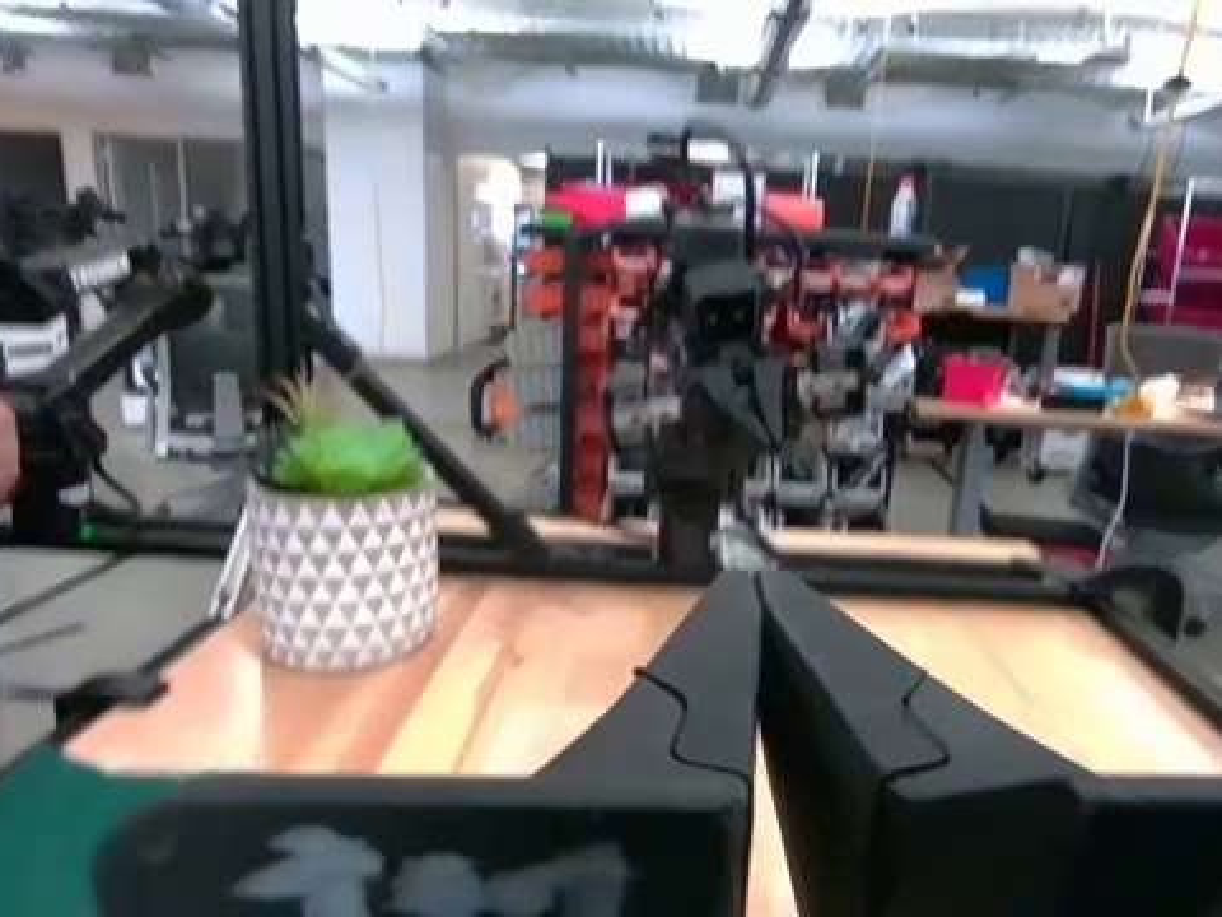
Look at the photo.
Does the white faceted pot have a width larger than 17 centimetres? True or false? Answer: false
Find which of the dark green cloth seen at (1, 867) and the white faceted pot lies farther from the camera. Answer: the white faceted pot
